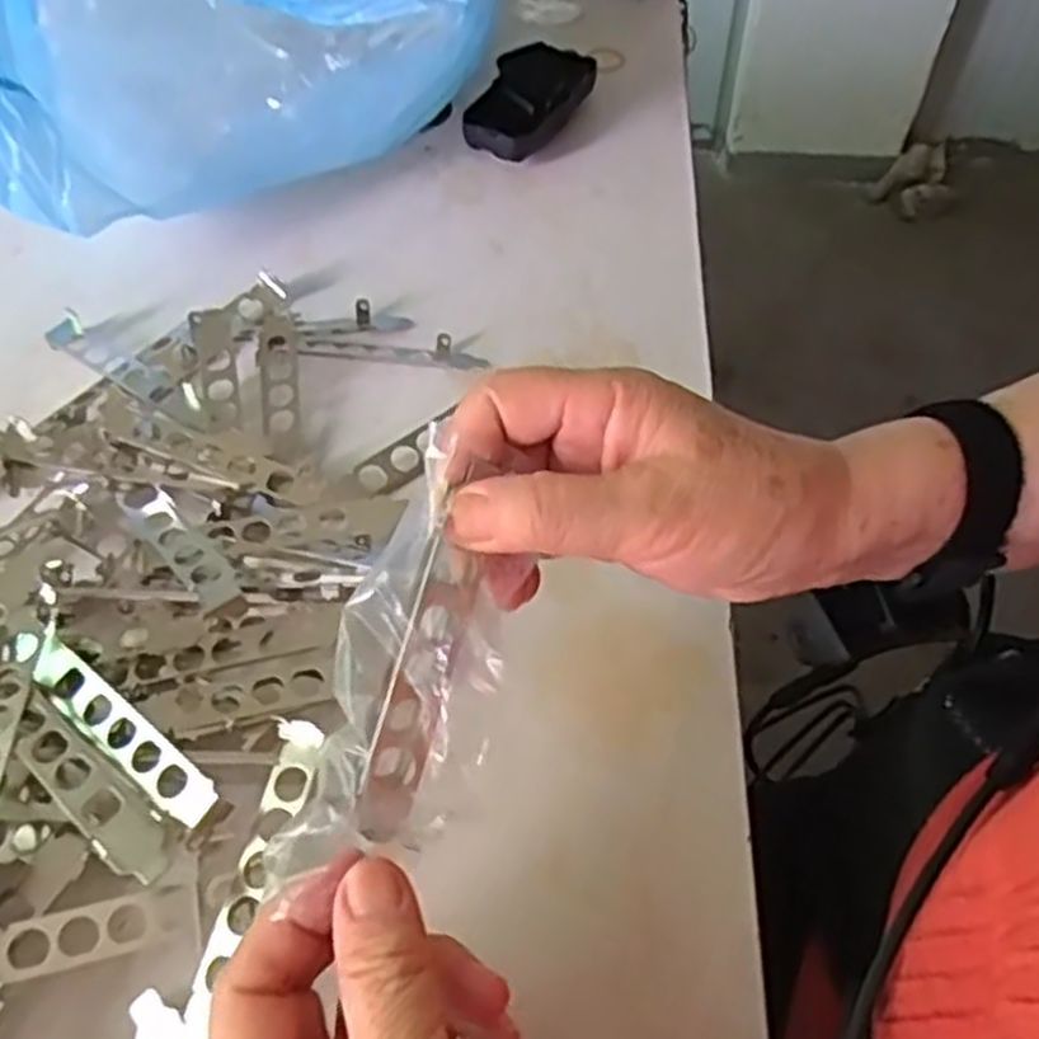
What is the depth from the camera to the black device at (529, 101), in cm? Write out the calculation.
Edge pixels: (567, 50), (498, 158)
True size parallel to the image plane ≈ 8.4 cm
Size in pixels = √((567 − 498)² + (158 − 50)²) = 128 px
Focal length ≈ 950 px
Depth = focal length × true size ÷ size in pixels = 950 × 8.4 ÷ 128 = 62.3 cm
